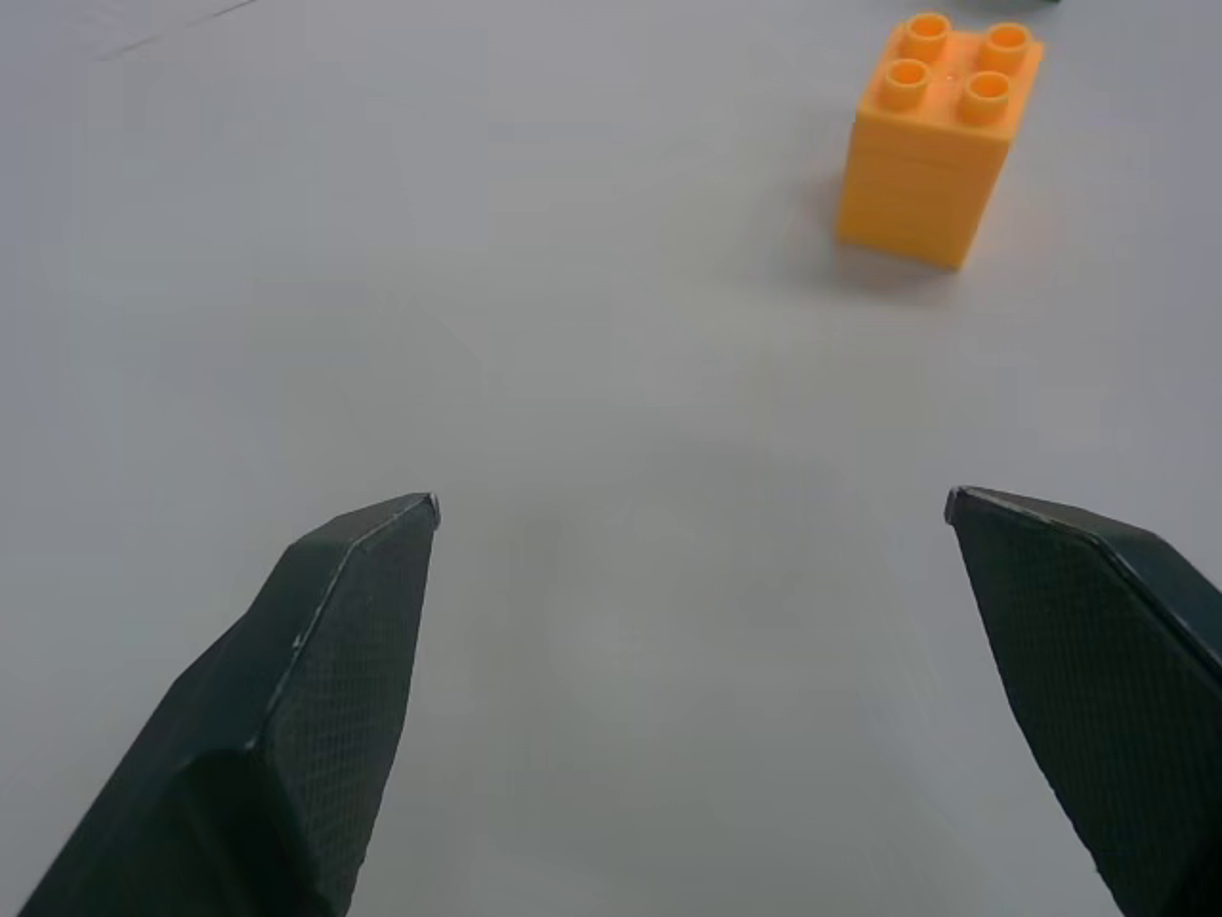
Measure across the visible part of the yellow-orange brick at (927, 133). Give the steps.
True size ≈ 3.0 cm
Edge pixels: (858, 110), (1005, 159)
Size in pixels = √((1005 - 858)² + (159 - 110)²) = 155 px
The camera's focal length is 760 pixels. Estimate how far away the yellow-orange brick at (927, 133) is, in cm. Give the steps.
Distance = focal length × true size / size in pixels = 760 × 3.0 / 155 = 14.7 cm
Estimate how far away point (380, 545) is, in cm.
7.8
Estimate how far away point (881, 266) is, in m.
0.169
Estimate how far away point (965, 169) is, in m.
0.150
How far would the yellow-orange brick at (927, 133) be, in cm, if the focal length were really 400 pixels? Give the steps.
Distance = focal length × true size / size in pixels = 400 × 3.0 / 155 = 7.7 cm
